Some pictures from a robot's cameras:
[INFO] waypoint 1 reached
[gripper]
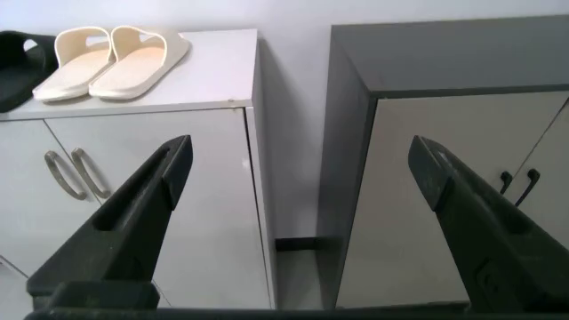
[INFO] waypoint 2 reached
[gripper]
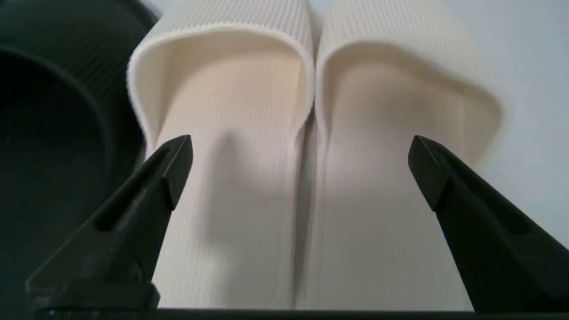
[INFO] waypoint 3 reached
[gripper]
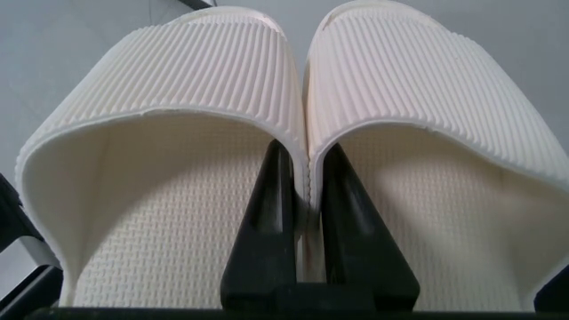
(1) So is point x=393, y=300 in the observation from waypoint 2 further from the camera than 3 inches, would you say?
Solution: yep
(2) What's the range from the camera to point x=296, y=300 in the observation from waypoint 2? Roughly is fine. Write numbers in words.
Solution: seven inches
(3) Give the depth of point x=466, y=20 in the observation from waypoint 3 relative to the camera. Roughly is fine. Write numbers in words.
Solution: thirteen inches
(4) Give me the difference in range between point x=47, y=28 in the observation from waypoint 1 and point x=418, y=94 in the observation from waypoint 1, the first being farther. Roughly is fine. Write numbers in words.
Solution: six inches
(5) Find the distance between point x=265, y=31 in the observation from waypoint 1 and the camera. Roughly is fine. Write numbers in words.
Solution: twenty-three inches
